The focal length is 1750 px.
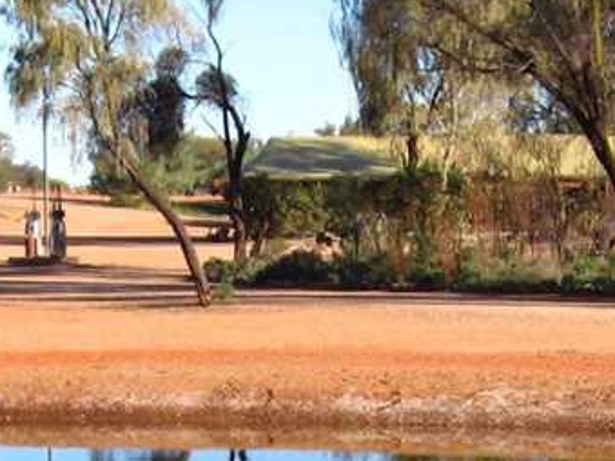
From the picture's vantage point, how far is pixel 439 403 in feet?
67.6

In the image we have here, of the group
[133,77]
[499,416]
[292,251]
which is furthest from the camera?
[292,251]

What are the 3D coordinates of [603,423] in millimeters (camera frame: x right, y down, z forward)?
(3396, 2221, 20021)

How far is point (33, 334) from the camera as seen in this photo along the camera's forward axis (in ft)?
87.2

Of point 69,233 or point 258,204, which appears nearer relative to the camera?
point 258,204

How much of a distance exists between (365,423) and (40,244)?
35.0m

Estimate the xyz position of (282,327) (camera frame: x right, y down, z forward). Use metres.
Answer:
(-0.39, 1.50, 27.18)

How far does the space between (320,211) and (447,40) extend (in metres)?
7.67

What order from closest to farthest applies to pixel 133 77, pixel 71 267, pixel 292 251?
1. pixel 133 77
2. pixel 292 251
3. pixel 71 267

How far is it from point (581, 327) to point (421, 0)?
8723mm

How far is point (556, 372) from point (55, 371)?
630 cm

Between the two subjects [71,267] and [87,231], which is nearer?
[71,267]

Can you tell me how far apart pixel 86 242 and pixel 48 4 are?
113ft

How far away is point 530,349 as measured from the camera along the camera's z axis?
24.1 m

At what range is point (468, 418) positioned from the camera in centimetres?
2037

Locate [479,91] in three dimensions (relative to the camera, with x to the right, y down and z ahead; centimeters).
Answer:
(383, -308, 3874)

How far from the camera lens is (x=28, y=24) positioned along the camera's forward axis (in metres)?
30.8

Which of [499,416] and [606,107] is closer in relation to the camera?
[499,416]

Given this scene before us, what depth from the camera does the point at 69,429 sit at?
20.9 metres

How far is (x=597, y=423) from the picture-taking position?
20.0 metres

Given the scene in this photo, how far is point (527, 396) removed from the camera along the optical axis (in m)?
20.6

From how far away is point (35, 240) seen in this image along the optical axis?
52.1 m

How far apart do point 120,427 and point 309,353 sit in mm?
3586
